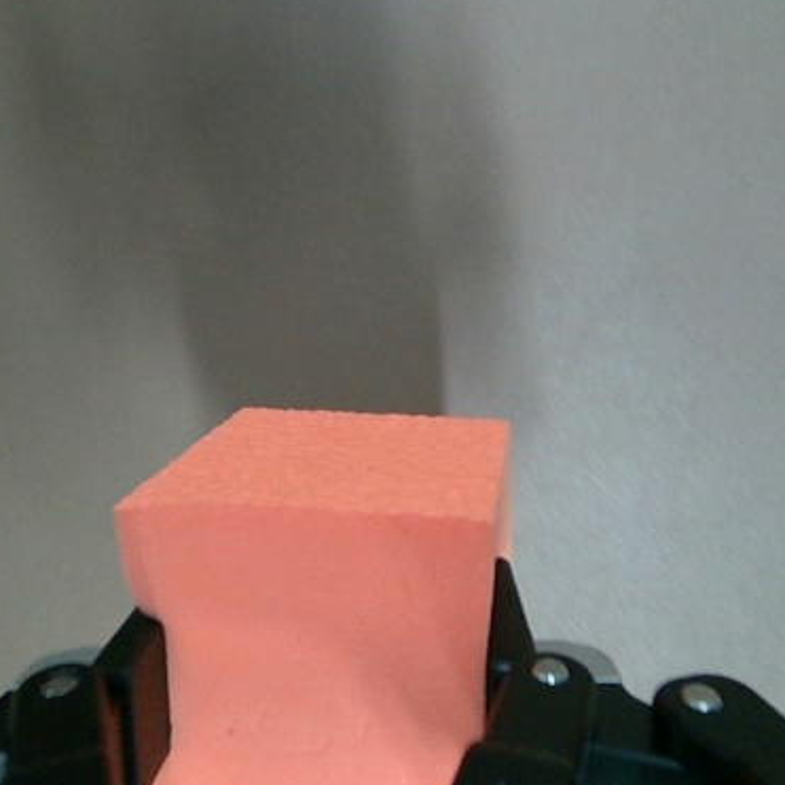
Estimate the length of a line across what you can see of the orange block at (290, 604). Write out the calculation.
True size ≈ 5.5 cm
Edges: (138, 604), (489, 604)
Size in the image = 489 − 138 = 351 px
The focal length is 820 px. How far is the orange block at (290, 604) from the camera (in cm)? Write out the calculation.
Depth = focal length × true size ÷ size in the image = 820 × 5.5 ÷ 351 = 12.8 cm
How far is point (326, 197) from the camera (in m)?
0.245
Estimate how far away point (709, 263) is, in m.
0.236
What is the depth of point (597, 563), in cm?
24.5
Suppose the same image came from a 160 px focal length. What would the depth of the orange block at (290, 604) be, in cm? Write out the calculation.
Depth = focal length × true size ÷ size in the image = 160 × 5.5 ÷ 351 = 2.5 cm
